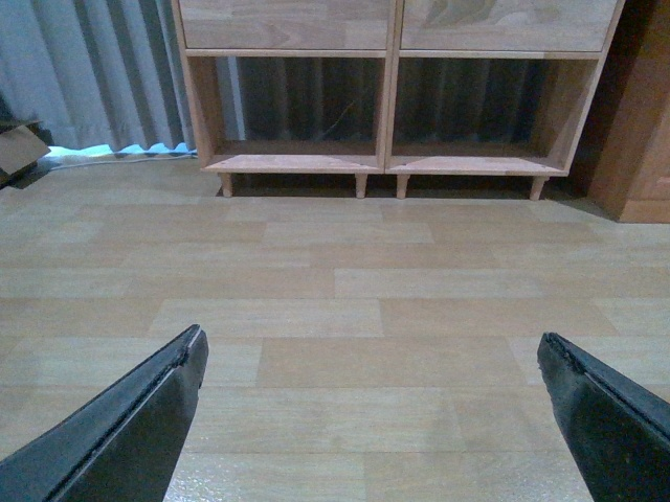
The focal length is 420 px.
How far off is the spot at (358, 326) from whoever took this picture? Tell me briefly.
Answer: 34.0 inches.
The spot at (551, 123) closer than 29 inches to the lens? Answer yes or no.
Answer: No
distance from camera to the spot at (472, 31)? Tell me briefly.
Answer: 44.5 inches from the camera.
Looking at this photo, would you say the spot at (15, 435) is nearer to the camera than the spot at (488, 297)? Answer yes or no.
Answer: Yes
